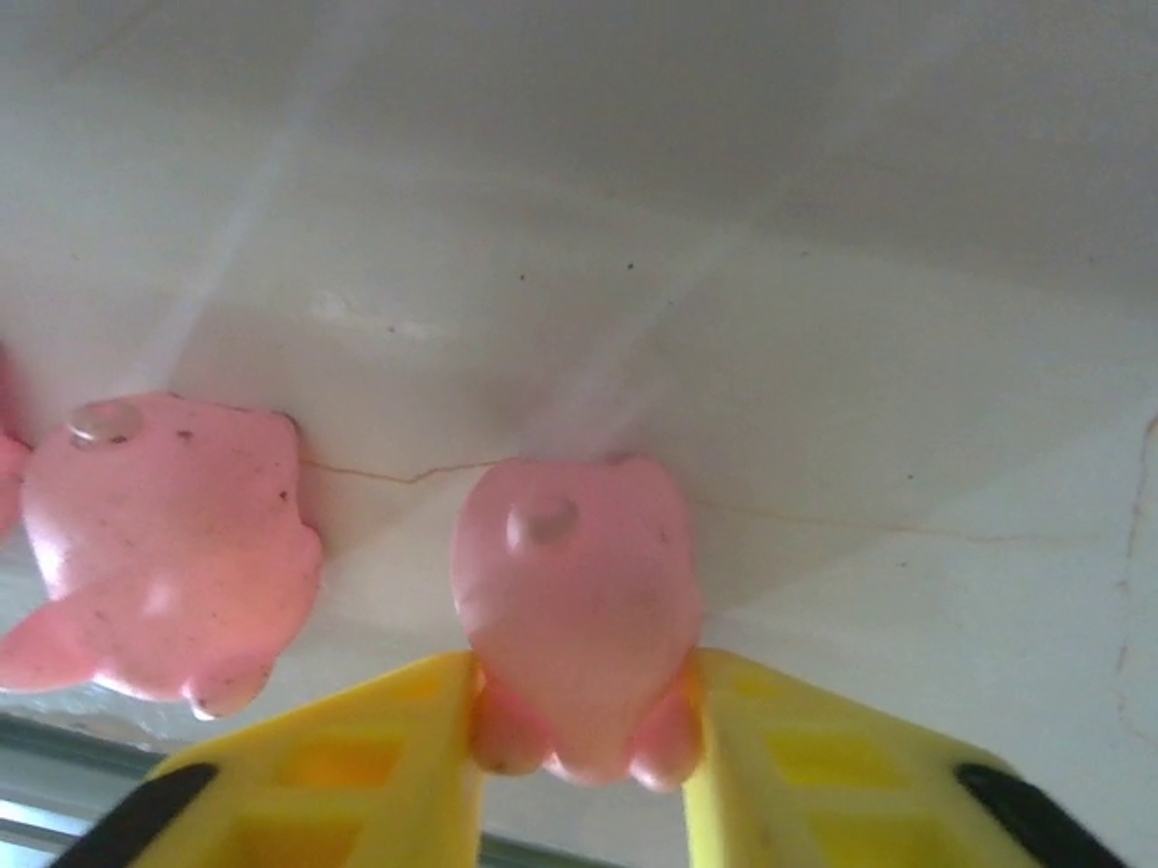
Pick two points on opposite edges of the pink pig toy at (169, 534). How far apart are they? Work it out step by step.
Real size ≈ 3.9 cm
Endpoints: (147, 698), (188, 401)
Size in pixels = √((188 − 147)² + (698 − 401)²) = 300 px
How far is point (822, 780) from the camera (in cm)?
7.3
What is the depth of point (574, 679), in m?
0.079
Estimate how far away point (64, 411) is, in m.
0.101
